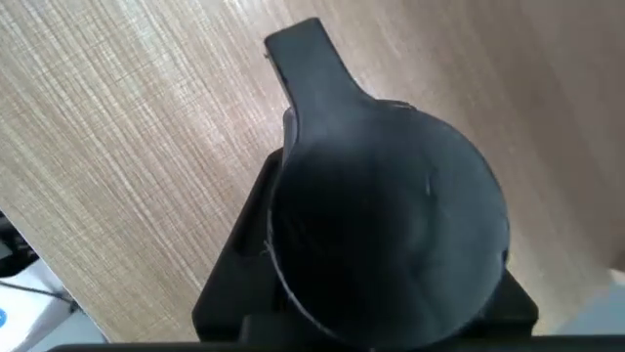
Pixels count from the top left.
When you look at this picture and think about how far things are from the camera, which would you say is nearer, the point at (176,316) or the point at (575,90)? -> The point at (176,316)
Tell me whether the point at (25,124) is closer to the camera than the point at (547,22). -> Yes
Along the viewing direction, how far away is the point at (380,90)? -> Approximately 22.3 centimetres
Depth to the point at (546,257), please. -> Approximately 25.9 centimetres
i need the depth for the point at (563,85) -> Approximately 25.1 centimetres
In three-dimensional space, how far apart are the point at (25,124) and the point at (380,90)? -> Approximately 22.1 centimetres
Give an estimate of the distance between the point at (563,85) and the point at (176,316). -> Approximately 33.5 centimetres
